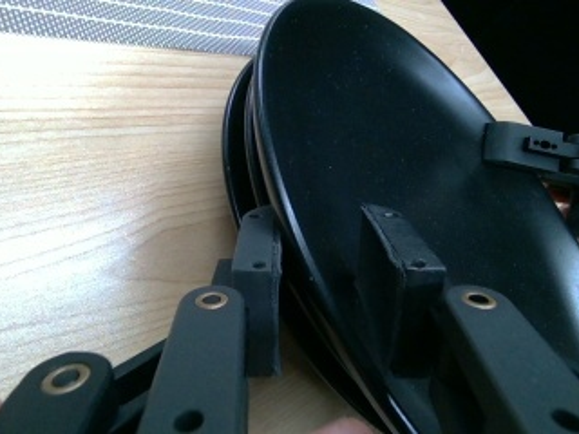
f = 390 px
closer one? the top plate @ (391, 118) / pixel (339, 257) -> pixel (339, 257)
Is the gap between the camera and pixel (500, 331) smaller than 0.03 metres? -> no
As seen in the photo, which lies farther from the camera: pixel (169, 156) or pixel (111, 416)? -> pixel (169, 156)
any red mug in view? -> No, no red mug.
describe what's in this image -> A dark gripper has its jaws around the edge of a tilted, glossy black plate stacked with others on a light wood-grain surface, with a patterned grey mat behind.
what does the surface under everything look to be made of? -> It looks like light wood or a wood-grain laminate.
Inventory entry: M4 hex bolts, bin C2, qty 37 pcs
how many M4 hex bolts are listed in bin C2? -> The entry lists 37 pcs.
